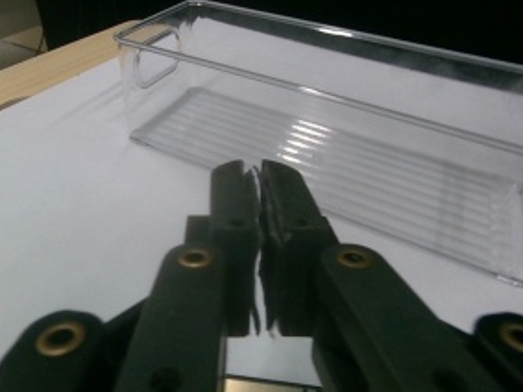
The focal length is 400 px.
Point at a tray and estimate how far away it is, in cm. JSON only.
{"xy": [438, 141], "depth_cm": 18.3}
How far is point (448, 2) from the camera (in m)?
0.676
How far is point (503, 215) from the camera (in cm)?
23.4
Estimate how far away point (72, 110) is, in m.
0.305
